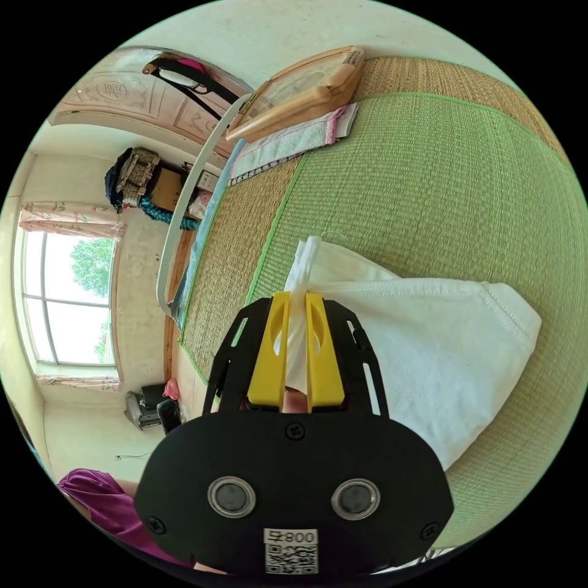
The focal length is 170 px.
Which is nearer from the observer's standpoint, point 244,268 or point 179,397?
point 244,268

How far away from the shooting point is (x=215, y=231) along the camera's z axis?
441mm

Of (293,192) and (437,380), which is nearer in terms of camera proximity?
(437,380)

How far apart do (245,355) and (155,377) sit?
368.7 centimetres

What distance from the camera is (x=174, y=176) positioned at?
1200 mm

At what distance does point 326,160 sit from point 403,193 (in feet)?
0.494

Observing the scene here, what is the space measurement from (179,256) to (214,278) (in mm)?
2253

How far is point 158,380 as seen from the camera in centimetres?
238.4

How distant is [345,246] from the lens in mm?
216

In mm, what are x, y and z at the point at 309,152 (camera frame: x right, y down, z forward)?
(24, -285, 261)

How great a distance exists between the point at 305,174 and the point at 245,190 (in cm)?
19.0

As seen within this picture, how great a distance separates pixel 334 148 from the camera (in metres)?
0.229

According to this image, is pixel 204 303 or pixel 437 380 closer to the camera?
pixel 437 380

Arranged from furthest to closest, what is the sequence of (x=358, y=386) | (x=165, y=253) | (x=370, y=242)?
(x=165, y=253) > (x=370, y=242) > (x=358, y=386)

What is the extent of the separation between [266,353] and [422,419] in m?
0.198

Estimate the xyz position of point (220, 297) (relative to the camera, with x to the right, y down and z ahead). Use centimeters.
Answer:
(-18.2, -0.4, 38.4)

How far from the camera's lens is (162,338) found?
2288 millimetres

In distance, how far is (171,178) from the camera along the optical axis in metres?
1.187

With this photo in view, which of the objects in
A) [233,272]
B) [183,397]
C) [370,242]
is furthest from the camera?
[183,397]

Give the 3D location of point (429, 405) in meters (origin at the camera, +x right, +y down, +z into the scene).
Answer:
(0.145, 0.116, 0.132)

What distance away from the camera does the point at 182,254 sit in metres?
2.068

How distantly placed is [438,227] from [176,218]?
0.700 m

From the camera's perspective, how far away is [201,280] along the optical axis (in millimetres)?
457
